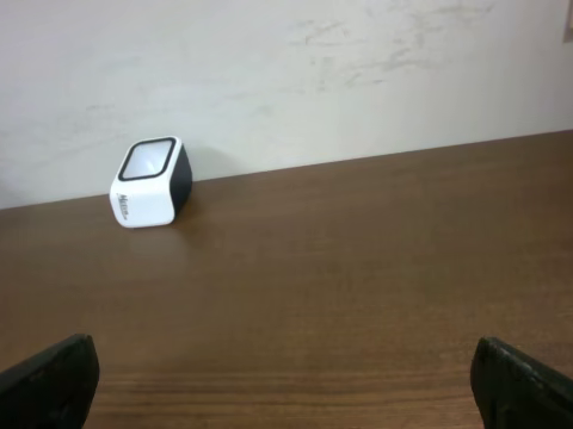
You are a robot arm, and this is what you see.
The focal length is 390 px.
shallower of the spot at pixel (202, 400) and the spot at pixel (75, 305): the spot at pixel (202, 400)
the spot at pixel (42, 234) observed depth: 22.9 inches
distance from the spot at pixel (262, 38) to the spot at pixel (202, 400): 18.3 inches
